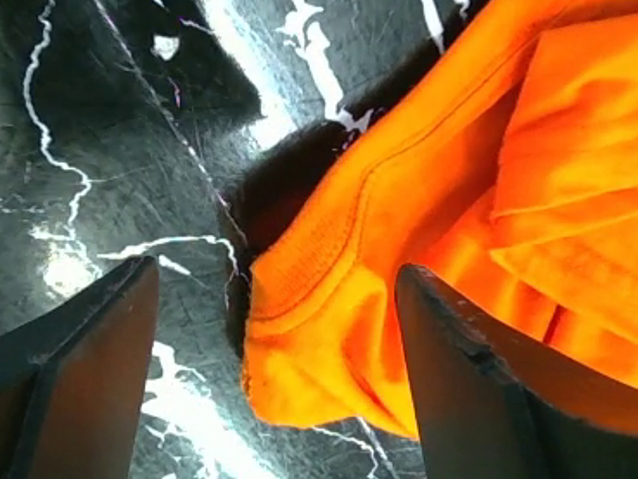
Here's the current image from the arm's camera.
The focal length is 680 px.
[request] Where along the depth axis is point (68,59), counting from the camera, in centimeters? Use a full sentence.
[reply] Point (68,59) lies at roughly 15.8 centimeters from the camera.
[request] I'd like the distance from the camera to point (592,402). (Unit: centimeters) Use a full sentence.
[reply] Point (592,402) has a depth from the camera of 7.6 centimeters.
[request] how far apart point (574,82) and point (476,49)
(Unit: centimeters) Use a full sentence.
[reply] The actual distance between point (574,82) and point (476,49) is close to 2.8 centimeters.
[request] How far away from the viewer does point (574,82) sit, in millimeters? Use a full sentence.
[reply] The estimated depth of point (574,82) from the camera is 182 millimeters.
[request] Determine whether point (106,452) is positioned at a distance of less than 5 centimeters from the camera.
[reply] No
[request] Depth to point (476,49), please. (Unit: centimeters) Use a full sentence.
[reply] Relative to the camera, point (476,49) sits at a depth of 18.7 centimeters.
